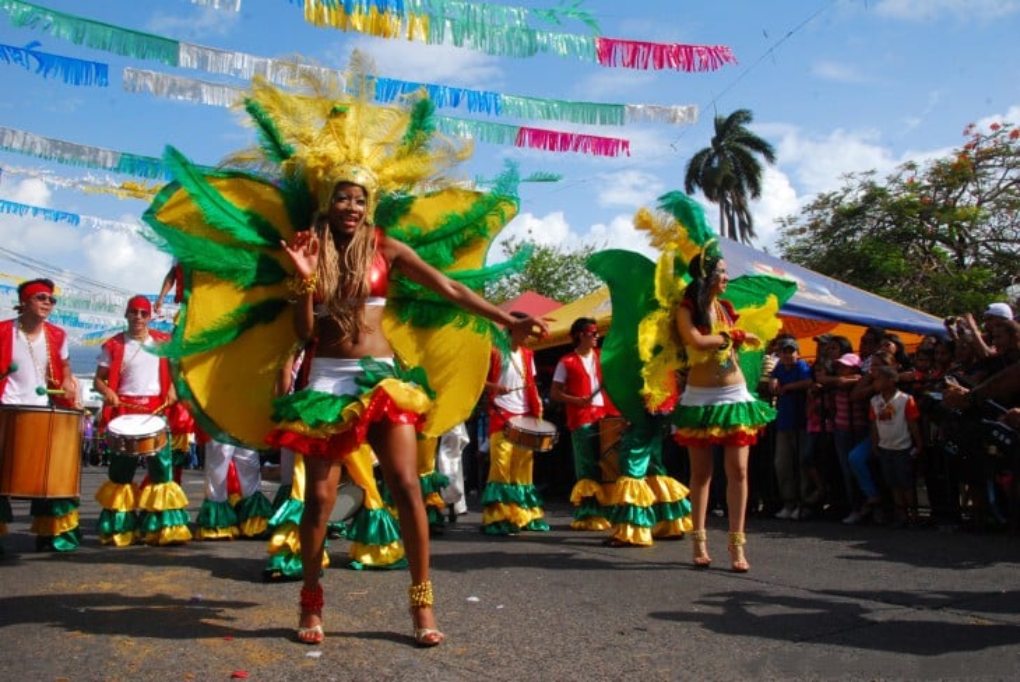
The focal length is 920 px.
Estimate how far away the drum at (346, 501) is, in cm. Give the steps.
Opposite edges: (344, 478), (333, 523)
Actual size ~ 28.9 cm
Apparent size = sqrt((344 - 333)**2 + (523 - 478)**2) = 46 px
Distance from the camera = focal length * actual size / apparent size = 920 * 28.9 / 46 = 578.0 cm
